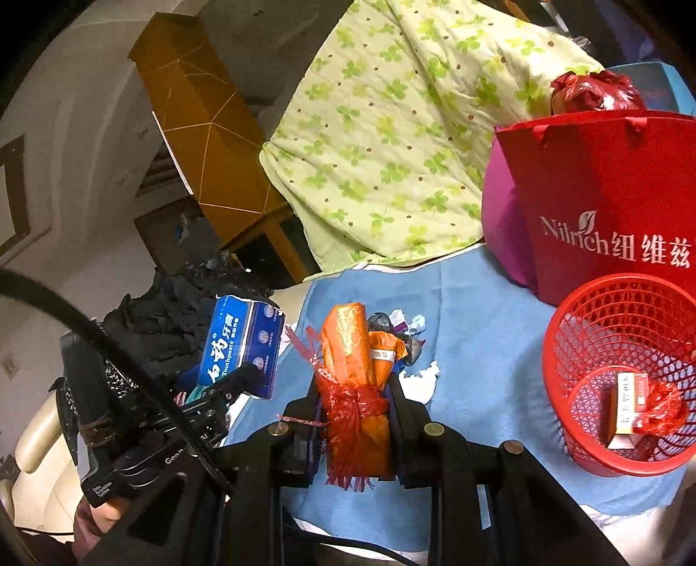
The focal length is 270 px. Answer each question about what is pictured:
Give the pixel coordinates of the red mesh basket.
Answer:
[622, 305]

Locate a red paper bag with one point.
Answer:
(609, 196)

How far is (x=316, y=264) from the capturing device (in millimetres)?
1408

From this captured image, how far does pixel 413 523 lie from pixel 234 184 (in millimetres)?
1393

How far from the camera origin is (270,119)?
3234 millimetres

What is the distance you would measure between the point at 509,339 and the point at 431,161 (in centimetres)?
84.8

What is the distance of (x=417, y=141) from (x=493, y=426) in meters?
1.054

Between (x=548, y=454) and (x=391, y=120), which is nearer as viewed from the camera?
(x=548, y=454)

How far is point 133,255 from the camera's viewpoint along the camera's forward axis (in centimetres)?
324.1

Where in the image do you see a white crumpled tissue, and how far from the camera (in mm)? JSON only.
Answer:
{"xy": [418, 379], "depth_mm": 410}

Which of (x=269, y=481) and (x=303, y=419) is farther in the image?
(x=303, y=419)

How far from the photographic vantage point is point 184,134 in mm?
1010

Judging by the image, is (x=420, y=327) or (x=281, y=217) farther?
(x=281, y=217)

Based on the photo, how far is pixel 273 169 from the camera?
119.3 centimetres

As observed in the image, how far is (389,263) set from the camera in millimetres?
983

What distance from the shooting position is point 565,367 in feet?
0.769

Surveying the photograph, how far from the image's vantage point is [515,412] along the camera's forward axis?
0.953 ft

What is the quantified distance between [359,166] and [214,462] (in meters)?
1.207

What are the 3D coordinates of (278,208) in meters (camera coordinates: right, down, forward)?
(-0.366, -0.484, 1.225)

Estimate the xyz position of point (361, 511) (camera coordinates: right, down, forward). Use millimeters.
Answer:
(12, 276, 284)
